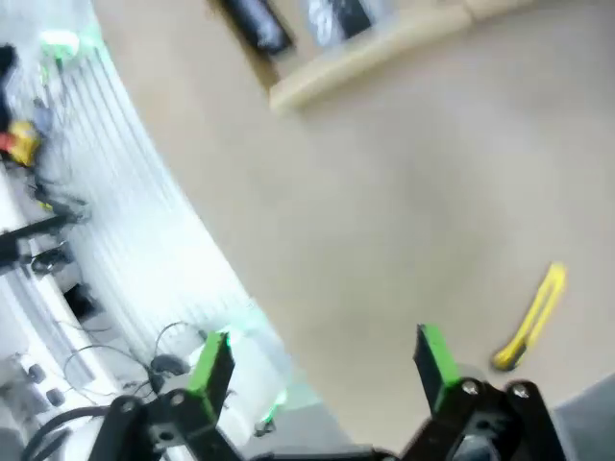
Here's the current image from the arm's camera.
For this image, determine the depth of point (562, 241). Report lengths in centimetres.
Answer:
29.5 centimetres.
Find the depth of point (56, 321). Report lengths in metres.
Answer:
0.644 metres.
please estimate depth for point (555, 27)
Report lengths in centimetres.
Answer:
23.7 centimetres.
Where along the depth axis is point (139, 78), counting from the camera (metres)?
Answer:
0.382 metres.
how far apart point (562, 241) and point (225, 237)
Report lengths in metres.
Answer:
0.381 metres.
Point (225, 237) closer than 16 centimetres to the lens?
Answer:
No.
